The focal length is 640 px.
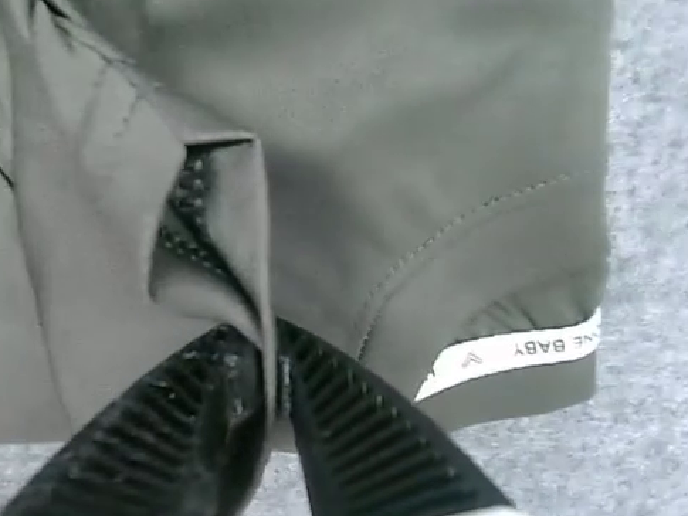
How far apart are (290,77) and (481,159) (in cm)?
4.8

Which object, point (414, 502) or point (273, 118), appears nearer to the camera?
point (414, 502)

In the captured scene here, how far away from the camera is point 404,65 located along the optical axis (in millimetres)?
140

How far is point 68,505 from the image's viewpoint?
0.082m

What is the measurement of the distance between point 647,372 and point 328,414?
0.132 m

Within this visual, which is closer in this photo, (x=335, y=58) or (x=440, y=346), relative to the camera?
(x=335, y=58)

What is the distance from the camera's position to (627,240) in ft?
0.578

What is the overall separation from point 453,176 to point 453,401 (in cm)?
6.4

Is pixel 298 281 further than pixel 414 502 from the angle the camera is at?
Yes

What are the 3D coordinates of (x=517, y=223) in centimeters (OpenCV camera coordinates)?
(4.2, -0.8, 15.9)

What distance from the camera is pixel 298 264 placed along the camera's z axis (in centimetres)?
15.9

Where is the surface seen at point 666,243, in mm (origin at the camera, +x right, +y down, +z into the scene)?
(86, -4, 178)

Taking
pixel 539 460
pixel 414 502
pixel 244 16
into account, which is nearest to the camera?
pixel 414 502

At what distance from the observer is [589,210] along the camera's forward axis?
16.1cm

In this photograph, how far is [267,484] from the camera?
0.203 m

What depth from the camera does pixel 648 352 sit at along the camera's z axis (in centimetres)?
19.5

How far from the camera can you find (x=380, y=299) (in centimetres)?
16.4

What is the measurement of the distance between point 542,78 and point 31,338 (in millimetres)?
141

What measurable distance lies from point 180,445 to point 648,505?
19.2 cm

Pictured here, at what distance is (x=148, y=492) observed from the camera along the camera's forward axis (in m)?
0.086

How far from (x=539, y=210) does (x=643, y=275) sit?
0.045 metres

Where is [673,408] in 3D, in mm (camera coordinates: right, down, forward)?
(102, 47, 206)

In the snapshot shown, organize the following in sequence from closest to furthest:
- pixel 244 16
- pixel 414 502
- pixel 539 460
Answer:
pixel 414 502, pixel 244 16, pixel 539 460
